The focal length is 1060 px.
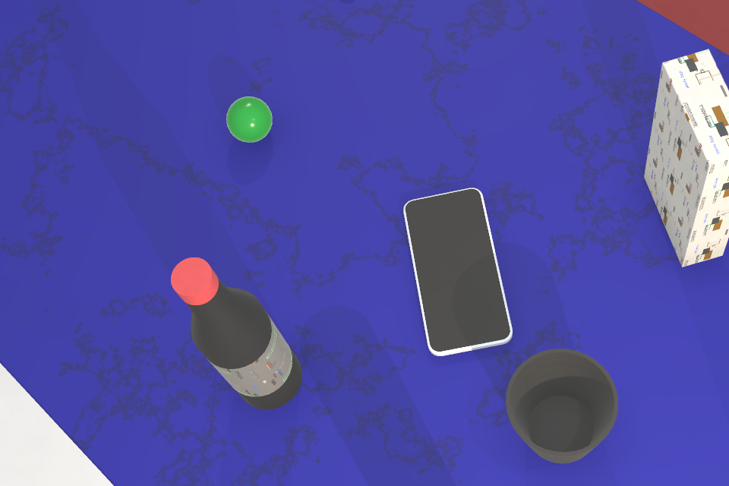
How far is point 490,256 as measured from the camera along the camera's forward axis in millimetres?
963

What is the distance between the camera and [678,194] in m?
0.879

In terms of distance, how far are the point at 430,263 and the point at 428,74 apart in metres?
0.210

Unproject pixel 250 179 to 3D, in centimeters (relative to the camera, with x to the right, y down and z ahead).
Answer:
(-11.2, -6.2, 104.7)

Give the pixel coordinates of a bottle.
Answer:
[238,336]

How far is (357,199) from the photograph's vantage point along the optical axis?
3.343 ft

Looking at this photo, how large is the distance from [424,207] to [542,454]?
266 millimetres

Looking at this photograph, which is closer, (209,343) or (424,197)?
(209,343)

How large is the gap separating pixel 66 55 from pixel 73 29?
0.108ft

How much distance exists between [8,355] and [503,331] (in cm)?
46.6

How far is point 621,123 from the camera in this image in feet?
3.307

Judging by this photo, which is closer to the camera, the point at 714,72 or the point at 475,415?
the point at 714,72

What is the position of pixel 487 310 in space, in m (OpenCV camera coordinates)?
(0.108, 0.060, 0.941)

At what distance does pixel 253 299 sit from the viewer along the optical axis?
32.63 inches

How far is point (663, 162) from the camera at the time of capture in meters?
0.897

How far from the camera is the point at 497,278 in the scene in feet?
3.126

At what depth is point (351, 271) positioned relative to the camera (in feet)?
3.241

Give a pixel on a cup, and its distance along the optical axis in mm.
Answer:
(562, 404), 900 mm
